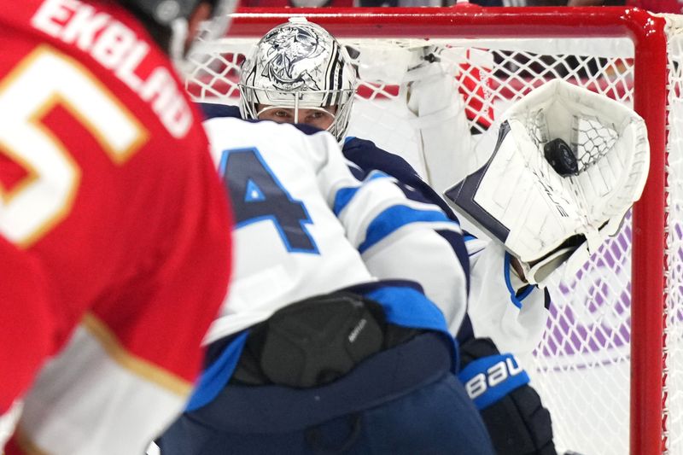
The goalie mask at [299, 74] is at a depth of 3.72 metres.
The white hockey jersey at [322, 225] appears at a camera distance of 2.88 metres.
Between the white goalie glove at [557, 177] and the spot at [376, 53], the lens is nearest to the white goalie glove at [557, 177].
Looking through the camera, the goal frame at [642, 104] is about 3.78 metres away.
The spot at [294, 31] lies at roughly 3.78 metres from the camera.
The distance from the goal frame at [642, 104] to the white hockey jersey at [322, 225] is 1.19 metres.
